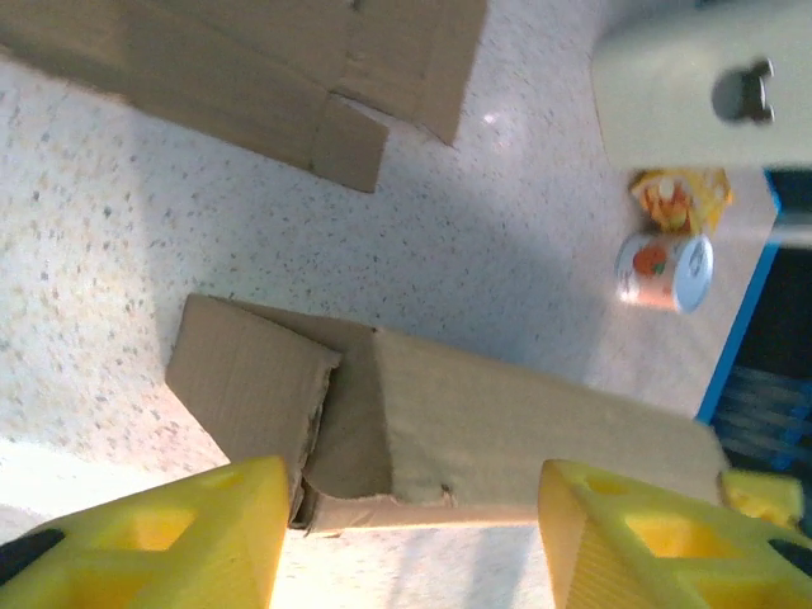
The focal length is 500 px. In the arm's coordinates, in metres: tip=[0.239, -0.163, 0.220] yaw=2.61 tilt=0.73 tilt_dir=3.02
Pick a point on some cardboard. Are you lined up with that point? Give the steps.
Cardboard: pixel (438, 434)
Where the gripper would land if lowered vertically: (160, 307)
Offset right in the picture ≈ 0.032 m
Offset up in the picture ≈ -0.010 m
Picture right, in the arm's axes = (cos(yaw), sin(yaw)) = (cos(2.61), sin(2.61)) = (-0.862, 0.507)
Picture up, in the arm's axes = (-sin(yaw), cos(yaw)) = (-0.507, -0.862)
Move = offset right * picture right + offset up * picture up = 0.032 * (-0.862, 0.507) + (-0.010) * (-0.507, -0.862) = (-0.023, 0.025) m
Target = tip + move = (0.239, -0.163) + (-0.023, 0.025) = (0.216, -0.138) m
Length of the move = sqrt((-0.023)^2 + 0.025^2) = 0.034 m
Lined up (within 0.02 m)? 0.034 >= 0.02, so no
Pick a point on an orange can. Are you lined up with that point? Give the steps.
Orange can: pixel (664, 272)
Where the gripper would land if lowered vertically: (160, 307)
Offset right in the picture ≈ 0.422 m
Offset up in the picture ≈ -0.012 m, after correcting for the viewing angle (in raw pixels, the point is above the landing spot)
Picture right, in the arm's axes = (cos(yaw), sin(yaw)) = (cos(2.61), sin(2.61)) = (-0.862, 0.507)
Picture up, in the arm's axes = (-sin(yaw), cos(yaw)) = (-0.507, -0.862)
Move = offset right * picture right + offset up * picture up = 0.422 * (-0.862, 0.507) + (-0.012) * (-0.507, -0.862) = (-0.358, 0.224) m
Target = tip + move = (0.239, -0.163) + (-0.358, 0.224) = (-0.119, 0.061) m
Length of the move = sqrt((-0.358)^2 + 0.224^2) = 0.422 m
Lined up (within 0.02 m)? 0.422 >= 0.02, so no
